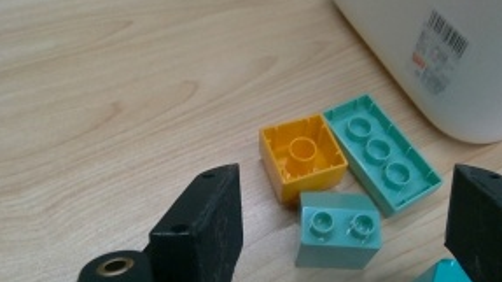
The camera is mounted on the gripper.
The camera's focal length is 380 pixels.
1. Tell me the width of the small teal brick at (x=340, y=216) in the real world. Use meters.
0.031 m.
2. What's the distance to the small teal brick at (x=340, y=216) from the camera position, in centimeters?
15.2 cm.
